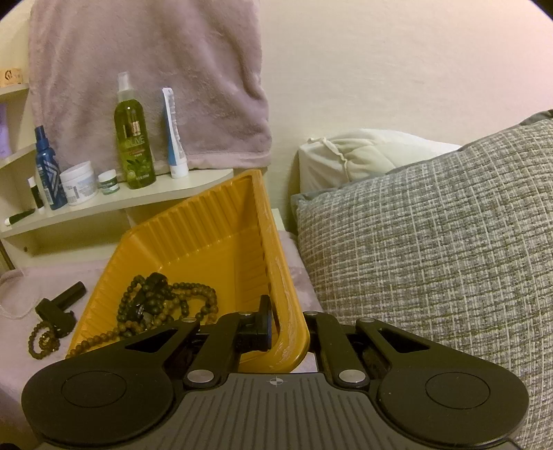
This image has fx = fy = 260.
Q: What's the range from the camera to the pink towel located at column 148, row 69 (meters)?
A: 0.283 m
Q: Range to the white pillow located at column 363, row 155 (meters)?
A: 0.323 m
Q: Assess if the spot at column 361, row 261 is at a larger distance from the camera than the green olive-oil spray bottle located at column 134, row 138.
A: no
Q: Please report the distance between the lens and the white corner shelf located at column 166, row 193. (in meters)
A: 0.323 m
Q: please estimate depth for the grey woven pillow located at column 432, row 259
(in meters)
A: 0.188 m
